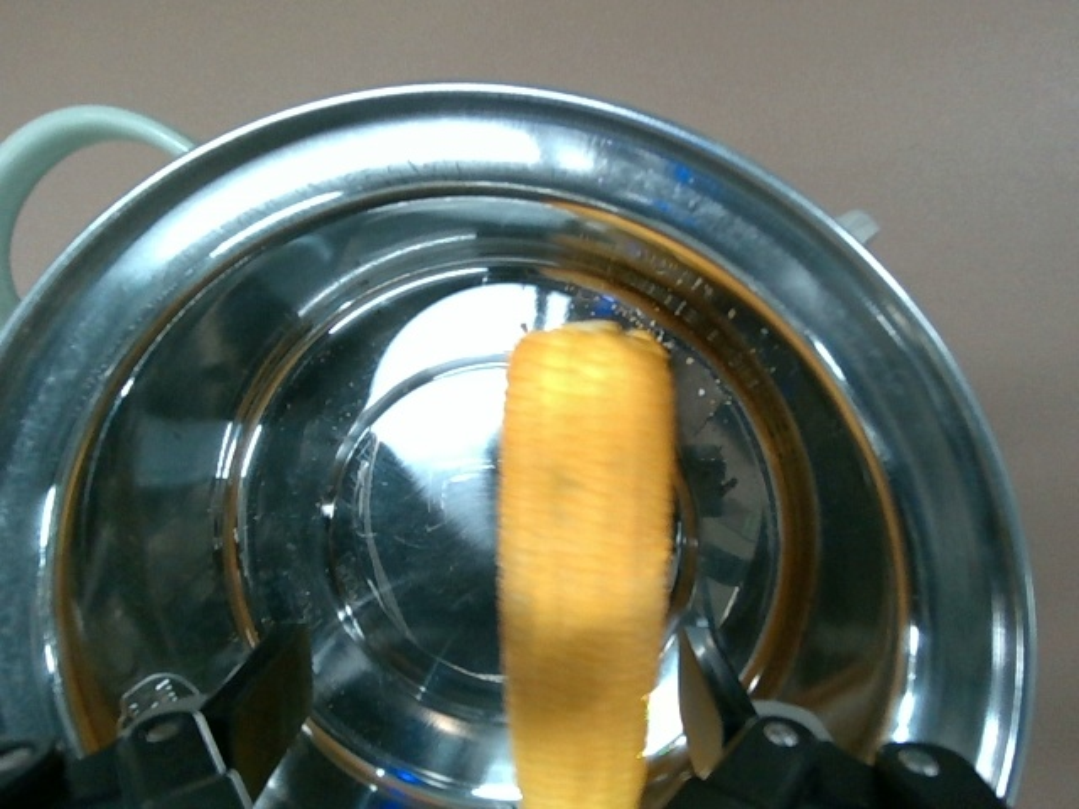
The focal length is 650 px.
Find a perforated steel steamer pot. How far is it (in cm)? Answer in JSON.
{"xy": [253, 388], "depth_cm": 19.6}
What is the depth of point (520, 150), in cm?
13.2
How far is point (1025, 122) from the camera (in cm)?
24.7
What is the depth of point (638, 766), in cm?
17.7
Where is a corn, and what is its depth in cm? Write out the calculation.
Position in the image: (585, 484)
Edges: (499, 563), (665, 568)
Apparent span = sqrt((665 - 499)^2 + (568 - 563)^2) = 166 px
Real span ≈ 4.3 cm
Depth = focal length * real span / apparent span = 650 * 4.3 / 166 = 16.8 cm
